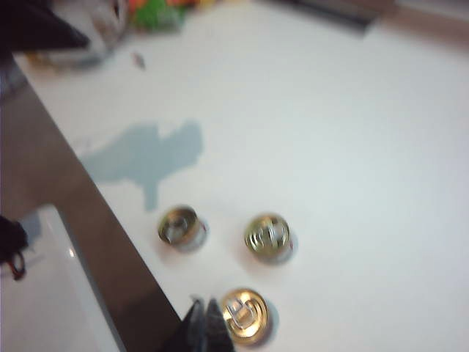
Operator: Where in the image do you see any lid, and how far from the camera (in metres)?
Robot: (245, 316), 0.336 metres
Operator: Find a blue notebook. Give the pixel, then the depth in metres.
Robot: No blue notebook in view, so I can't say.
